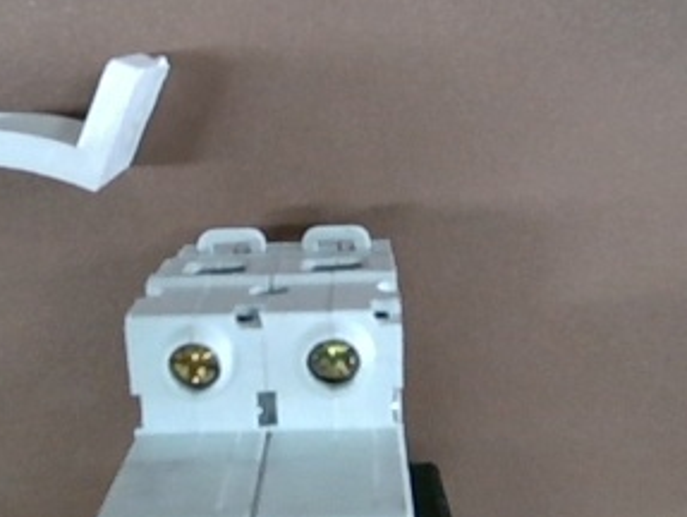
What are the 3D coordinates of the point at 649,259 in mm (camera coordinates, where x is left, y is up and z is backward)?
(-56, 0, -170)

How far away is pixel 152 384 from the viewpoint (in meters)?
0.128

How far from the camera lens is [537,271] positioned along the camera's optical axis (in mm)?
172

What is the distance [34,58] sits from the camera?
164mm

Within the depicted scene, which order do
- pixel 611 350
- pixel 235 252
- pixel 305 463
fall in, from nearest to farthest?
pixel 305 463
pixel 235 252
pixel 611 350

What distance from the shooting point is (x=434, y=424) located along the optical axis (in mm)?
181

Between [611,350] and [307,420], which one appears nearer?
[307,420]

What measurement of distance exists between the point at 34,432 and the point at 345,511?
0.308 ft

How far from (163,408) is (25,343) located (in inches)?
2.47

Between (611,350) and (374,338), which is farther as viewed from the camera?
(611,350)

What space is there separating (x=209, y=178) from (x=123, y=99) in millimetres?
27

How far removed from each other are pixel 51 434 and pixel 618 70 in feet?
0.418

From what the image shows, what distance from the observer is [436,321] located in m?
0.175

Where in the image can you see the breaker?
(266, 424)

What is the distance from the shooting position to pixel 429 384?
0.587ft

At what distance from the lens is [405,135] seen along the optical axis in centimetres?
16.5

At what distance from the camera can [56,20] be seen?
16.2 cm

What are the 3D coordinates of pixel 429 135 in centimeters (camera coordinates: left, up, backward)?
(-1.5, 2.2, -16.5)
